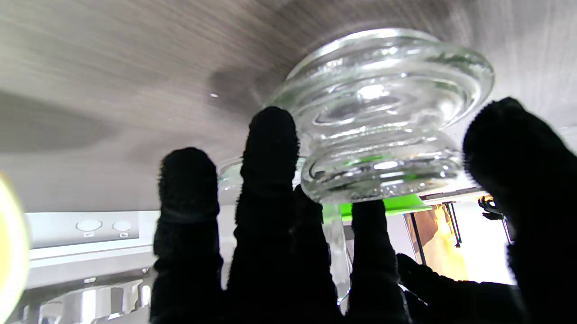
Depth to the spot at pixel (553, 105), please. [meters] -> Roughly 0.17 meters.
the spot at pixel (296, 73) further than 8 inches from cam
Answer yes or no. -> No.
